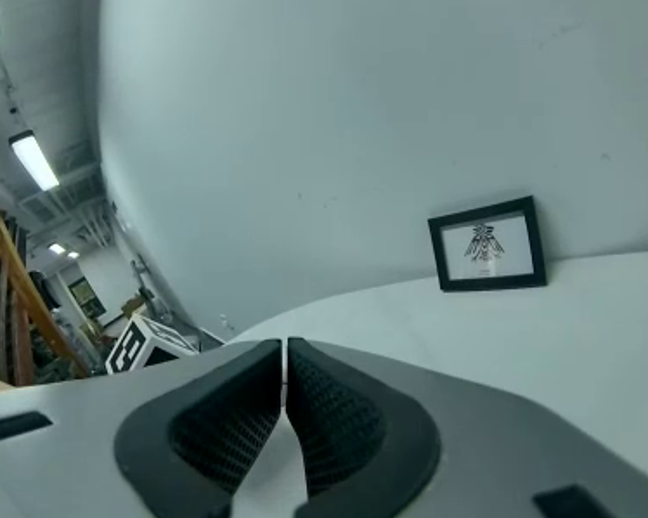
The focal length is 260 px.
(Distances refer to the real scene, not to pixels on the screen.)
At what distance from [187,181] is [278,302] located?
1.851ft

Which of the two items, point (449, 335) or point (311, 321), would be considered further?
point (311, 321)

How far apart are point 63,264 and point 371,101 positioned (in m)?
5.000

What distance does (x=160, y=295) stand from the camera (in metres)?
3.323

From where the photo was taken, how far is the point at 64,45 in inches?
32.64

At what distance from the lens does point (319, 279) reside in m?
0.680

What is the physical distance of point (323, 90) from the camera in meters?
0.371

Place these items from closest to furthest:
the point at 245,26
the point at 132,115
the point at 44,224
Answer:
the point at 245,26
the point at 132,115
the point at 44,224

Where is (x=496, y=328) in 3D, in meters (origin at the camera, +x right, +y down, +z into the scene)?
(0.209, 0.088, 0.299)

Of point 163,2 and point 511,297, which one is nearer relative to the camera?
point 511,297

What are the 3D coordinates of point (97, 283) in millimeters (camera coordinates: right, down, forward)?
(-3623, 544, 3361)

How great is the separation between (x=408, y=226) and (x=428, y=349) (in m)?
0.198

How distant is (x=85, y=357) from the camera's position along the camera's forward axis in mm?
2032

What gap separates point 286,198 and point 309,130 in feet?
0.603

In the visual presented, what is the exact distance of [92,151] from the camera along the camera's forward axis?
207.3 centimetres

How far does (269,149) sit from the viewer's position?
522 millimetres

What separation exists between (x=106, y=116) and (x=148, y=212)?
0.709 meters

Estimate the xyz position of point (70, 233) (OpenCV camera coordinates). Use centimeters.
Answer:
(-395.3, -24.8, 297.1)

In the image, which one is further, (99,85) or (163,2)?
(99,85)

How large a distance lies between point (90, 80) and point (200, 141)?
1443 millimetres

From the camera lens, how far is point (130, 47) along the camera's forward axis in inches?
23.54

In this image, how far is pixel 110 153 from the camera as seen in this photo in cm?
153.1

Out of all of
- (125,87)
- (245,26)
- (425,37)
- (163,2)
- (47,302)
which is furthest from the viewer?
(47,302)
